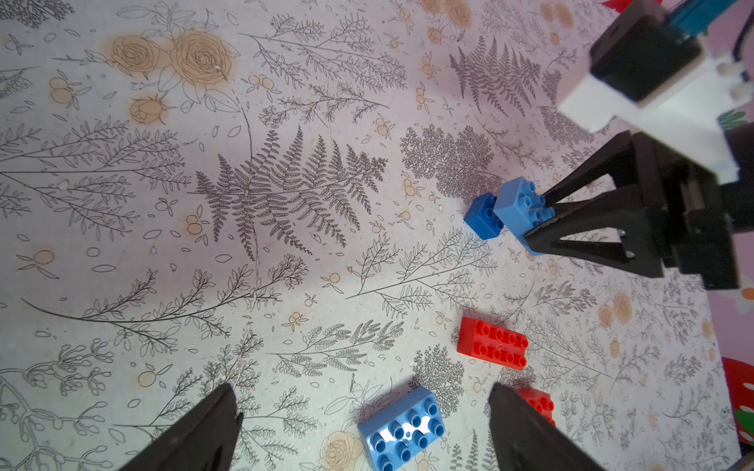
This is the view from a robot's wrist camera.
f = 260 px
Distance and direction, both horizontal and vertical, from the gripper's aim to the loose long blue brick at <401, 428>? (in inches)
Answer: 1.0 in right / 4.5 in down
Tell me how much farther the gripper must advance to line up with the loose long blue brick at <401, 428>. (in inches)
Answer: 2.1 in
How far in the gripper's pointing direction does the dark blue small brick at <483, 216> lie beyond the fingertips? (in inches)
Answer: 7.0 in
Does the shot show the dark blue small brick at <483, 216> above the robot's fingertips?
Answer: yes
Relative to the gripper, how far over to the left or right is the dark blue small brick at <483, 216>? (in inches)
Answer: 4.5 in right
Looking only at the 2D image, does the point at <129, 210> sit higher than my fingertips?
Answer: yes
